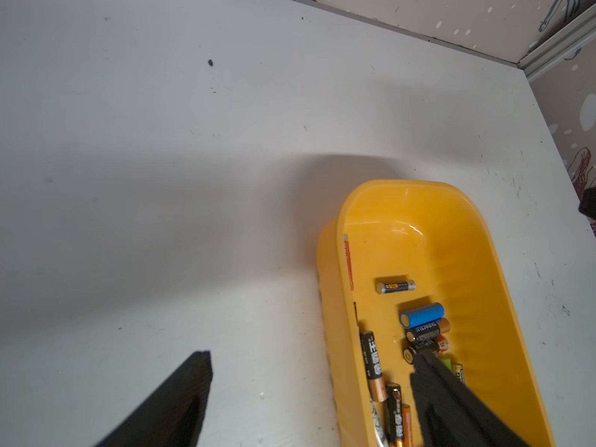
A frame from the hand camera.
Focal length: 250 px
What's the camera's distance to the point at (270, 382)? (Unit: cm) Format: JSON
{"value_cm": 18.7}
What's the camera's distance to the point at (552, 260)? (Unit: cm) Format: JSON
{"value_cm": 35.4}
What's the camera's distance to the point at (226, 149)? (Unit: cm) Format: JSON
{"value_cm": 22.6}
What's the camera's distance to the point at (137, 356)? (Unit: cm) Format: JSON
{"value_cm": 16.8}
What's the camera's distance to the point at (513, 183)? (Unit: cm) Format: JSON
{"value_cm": 37.2}
